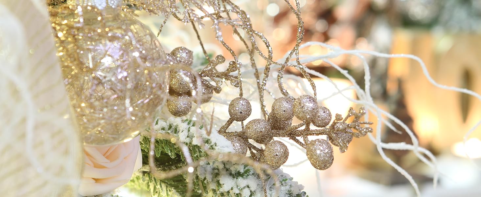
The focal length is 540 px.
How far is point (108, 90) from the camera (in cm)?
29.5
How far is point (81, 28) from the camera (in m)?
0.295
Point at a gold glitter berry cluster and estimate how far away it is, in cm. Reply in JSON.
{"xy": [290, 130], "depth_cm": 35.4}
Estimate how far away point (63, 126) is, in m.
0.252
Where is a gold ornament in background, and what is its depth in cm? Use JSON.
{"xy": [108, 71], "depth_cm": 29.3}
